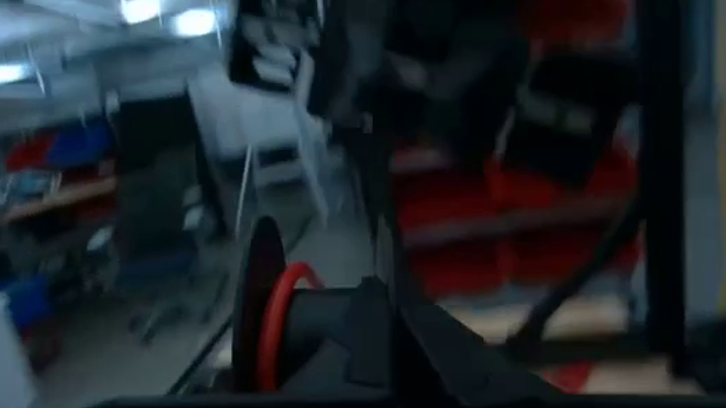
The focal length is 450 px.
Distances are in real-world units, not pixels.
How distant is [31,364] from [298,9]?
10.883ft

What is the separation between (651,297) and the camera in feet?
1.947

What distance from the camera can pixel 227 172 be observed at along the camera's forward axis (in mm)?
5075

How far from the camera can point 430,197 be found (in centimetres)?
201.1

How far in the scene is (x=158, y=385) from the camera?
2254 millimetres

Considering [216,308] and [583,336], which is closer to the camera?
[583,336]

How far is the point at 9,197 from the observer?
3159 mm

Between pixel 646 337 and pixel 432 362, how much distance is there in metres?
0.708

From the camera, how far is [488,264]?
2022 mm

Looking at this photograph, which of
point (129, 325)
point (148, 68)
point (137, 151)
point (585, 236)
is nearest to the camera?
point (585, 236)

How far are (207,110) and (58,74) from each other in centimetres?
147.2

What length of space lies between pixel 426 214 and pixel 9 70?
453.3 centimetres

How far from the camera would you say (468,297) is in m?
1.987

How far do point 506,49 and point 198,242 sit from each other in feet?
10.358

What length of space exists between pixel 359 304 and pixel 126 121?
14.214 ft

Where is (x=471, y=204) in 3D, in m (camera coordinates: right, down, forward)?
(0.474, 0.005, 1.976)

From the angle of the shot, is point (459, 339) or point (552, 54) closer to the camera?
point (459, 339)

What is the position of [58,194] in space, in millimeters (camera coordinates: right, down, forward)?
(-2286, -68, 3300)

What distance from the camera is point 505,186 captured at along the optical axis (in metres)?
1.971

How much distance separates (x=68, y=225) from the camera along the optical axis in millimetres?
3424

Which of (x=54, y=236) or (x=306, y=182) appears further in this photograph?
(x=306, y=182)

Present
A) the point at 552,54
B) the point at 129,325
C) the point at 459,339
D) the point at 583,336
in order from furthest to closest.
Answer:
the point at 129,325, the point at 583,336, the point at 552,54, the point at 459,339

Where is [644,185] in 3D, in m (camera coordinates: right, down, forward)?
(0.349, -0.023, 0.562)
